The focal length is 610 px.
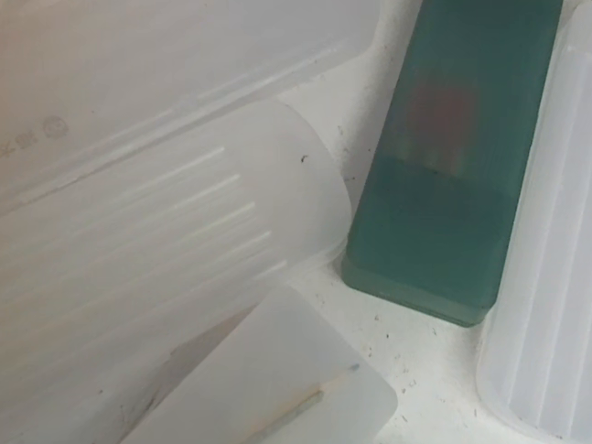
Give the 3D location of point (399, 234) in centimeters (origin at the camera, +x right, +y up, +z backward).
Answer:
(4.7, -0.6, -26.9)

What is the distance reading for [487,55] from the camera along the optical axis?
0.996 ft

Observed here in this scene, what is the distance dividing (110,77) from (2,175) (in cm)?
6.1

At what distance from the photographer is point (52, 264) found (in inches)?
10.83

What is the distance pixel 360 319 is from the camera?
10.84 inches

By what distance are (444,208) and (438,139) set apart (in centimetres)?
3.3

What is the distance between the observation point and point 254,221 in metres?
0.288

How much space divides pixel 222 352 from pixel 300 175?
0.087 m

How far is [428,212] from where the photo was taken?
0.272 metres

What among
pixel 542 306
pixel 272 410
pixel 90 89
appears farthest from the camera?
pixel 90 89

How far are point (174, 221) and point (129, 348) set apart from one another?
0.178 ft

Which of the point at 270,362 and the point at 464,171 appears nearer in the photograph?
the point at 270,362

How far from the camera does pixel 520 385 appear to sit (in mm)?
260

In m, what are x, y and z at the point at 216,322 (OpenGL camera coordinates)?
(-0.032, -0.041, -0.273)

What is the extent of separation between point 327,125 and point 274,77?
33 mm

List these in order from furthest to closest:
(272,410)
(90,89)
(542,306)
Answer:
(90,89) > (542,306) > (272,410)

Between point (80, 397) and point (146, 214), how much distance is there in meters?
0.076

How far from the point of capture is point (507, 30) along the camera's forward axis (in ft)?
1.012

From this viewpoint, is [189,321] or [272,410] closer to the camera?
[272,410]

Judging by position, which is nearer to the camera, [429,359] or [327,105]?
[429,359]

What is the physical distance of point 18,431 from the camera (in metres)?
0.256

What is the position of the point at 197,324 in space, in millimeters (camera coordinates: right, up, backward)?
(-40, -42, -272)

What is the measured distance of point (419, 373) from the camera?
0.871 ft
